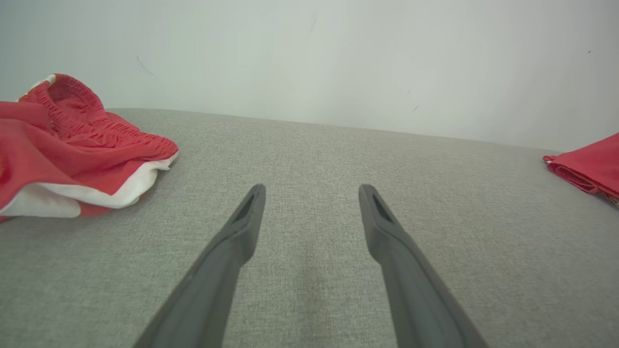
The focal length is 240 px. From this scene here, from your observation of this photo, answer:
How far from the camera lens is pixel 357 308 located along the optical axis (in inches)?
5.34

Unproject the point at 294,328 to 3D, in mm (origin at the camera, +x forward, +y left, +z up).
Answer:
(124, 8, -86)

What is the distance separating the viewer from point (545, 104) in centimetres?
55.7

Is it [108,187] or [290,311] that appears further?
[108,187]

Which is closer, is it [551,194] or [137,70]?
[551,194]

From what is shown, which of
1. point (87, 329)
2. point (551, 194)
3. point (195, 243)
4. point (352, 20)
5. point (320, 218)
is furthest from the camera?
point (352, 20)

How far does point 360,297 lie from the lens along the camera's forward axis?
5.54 inches

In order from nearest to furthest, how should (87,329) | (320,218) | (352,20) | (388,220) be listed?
(388,220) → (87,329) → (320,218) → (352,20)

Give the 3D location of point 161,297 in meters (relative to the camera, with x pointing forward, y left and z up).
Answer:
(0.127, 0.081, -0.072)

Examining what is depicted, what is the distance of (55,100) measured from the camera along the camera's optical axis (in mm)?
230

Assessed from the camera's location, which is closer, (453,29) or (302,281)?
(302,281)

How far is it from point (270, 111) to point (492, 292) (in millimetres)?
447

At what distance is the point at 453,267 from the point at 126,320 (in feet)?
0.664

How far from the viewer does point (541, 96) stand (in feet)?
1.790

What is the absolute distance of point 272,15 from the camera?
1.330ft

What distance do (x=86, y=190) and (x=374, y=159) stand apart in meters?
0.252

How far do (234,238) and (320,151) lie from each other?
206 mm

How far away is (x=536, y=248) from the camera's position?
0.634 feet

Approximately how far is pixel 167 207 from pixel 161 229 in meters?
0.021

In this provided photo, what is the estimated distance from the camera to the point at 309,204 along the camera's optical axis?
0.196 m

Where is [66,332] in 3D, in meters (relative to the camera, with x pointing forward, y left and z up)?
(0.108, 0.119, -0.082)

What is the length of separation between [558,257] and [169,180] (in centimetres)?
33.5

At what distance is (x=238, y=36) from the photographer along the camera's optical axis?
1.372 ft
